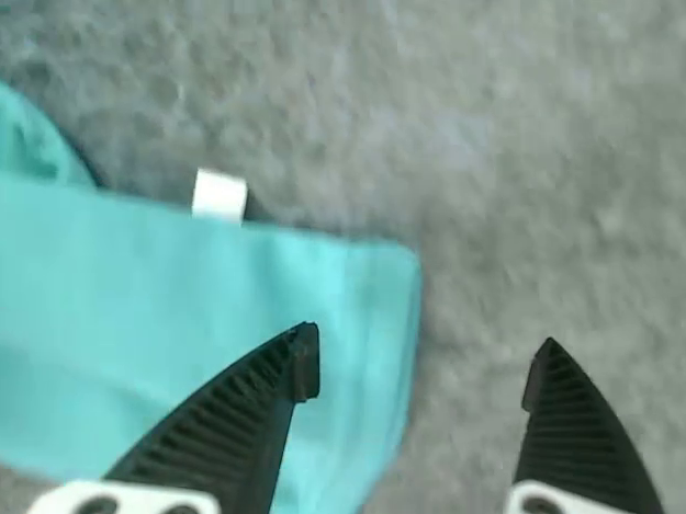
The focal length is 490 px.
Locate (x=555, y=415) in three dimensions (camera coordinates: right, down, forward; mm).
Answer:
(41, 30, 94)

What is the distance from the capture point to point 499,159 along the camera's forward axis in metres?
0.132

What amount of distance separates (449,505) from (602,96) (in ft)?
0.523

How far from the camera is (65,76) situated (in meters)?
0.127

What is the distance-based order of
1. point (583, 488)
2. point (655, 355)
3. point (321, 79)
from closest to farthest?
point (583, 488) < point (321, 79) < point (655, 355)

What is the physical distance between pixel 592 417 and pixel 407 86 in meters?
0.086

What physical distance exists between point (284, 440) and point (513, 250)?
83 millimetres

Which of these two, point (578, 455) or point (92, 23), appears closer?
point (578, 455)

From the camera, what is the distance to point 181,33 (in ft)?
0.399

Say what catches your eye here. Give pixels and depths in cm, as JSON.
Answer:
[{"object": "small white tag", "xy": [218, 195], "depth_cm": 13.7}]

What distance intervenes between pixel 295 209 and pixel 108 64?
0.059 metres

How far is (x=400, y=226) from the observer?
142 millimetres

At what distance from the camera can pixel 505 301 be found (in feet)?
0.499

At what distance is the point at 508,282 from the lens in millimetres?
149

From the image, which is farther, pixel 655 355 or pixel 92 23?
pixel 655 355

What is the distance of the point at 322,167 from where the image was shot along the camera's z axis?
13.5 cm

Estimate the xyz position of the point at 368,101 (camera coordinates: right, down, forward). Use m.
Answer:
(0.006, -0.040, 0.127)

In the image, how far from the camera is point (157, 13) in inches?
4.72
